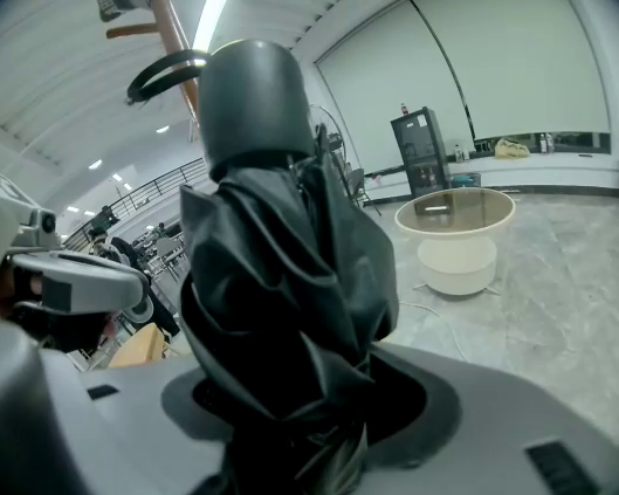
What's the distance from my viewpoint to the spot at (447, 242)? Report lengths in feet. -> 2 ft
What's the distance from my viewpoint to the spot at (396, 181)? Report lengths in feet. -> 8 ft
What's the distance from my viewpoint to the spot at (157, 191)? Report lengths in feet. -> 20 ft
What's the distance from my viewpoint to the spot at (412, 102)? Report lengths in feet. -> 6 ft
What's the distance from my viewpoint to the spot at (373, 152)? Report lengths in feet. -> 8 ft
